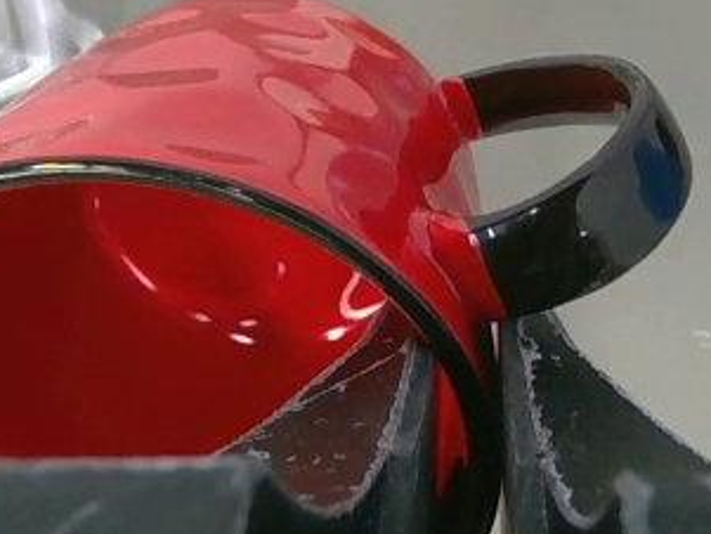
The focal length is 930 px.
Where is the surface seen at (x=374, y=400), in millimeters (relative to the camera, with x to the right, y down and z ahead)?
(2, 13, 93)

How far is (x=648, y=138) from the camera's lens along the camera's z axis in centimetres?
11.4

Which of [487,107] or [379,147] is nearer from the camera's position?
[379,147]

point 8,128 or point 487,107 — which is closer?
point 8,128

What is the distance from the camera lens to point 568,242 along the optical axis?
11.1 centimetres

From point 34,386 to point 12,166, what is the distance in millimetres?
62

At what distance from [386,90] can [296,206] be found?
0.04 metres

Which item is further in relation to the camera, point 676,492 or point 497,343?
point 497,343

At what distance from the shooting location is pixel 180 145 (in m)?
0.10

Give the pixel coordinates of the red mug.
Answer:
(216, 199)

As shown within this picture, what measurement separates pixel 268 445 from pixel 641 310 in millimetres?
328

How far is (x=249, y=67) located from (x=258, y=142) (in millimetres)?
23

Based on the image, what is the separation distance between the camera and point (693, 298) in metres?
0.38

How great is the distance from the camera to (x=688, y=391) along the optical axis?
1.239 ft

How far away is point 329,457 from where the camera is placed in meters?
0.08

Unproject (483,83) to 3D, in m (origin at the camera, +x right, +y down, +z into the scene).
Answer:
(0.021, -0.030, 0.151)

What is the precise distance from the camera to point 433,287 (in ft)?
0.35

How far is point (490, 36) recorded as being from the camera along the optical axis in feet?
1.36
